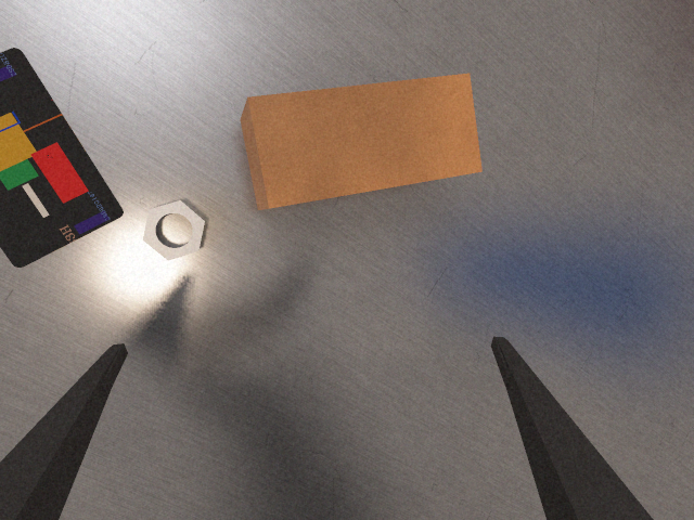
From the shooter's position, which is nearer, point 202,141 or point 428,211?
point 202,141

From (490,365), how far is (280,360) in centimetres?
13.4

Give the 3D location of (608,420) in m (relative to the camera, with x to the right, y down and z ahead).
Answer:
(0.184, 0.113, 0.328)

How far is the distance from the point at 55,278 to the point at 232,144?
0.350 feet

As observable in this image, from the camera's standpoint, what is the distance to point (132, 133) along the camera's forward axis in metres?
0.226

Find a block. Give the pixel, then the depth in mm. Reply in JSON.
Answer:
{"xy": [359, 139], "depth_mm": 210}

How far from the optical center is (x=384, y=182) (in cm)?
21.5

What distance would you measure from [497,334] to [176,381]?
0.192m

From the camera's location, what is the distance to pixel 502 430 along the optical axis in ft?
0.992

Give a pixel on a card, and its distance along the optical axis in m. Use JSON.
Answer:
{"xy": [43, 171], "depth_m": 0.216}

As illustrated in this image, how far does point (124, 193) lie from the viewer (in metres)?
0.227

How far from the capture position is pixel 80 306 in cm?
22.6

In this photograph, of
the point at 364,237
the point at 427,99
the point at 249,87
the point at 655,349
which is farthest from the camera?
the point at 655,349

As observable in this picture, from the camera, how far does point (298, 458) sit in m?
0.264

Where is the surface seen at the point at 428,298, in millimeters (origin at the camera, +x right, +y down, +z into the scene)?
(49, 23, 279)

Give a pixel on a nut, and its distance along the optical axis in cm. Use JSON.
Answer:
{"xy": [154, 233], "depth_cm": 22.0}

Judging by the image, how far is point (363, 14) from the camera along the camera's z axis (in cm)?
25.3

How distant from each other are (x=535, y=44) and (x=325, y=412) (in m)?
0.254

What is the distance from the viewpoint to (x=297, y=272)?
255mm

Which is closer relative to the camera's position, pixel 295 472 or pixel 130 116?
pixel 130 116
